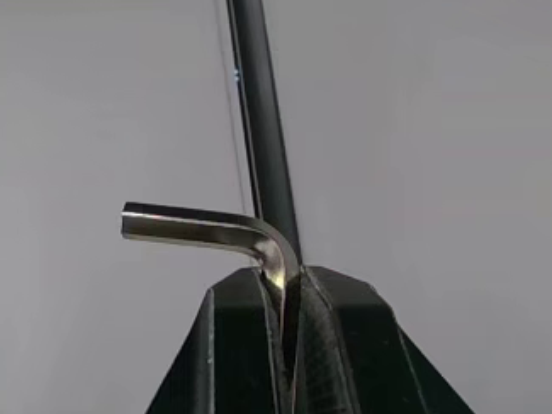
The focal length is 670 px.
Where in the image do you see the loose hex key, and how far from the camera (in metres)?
[197, 228], 0.104 metres

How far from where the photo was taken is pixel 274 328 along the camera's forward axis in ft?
0.245

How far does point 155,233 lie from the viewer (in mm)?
106

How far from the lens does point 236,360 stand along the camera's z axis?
69 mm

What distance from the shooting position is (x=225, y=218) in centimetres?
10.6

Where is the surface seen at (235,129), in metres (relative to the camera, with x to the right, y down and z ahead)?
(-0.059, -0.108, 0.963)

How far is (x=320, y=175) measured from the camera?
895mm

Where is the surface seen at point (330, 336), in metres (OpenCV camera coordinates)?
(0.006, 0.014, 0.073)

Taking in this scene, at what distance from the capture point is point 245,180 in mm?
950

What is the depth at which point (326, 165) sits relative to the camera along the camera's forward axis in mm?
891

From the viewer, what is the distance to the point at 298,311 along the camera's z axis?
89 mm

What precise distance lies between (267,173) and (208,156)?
0.107 metres
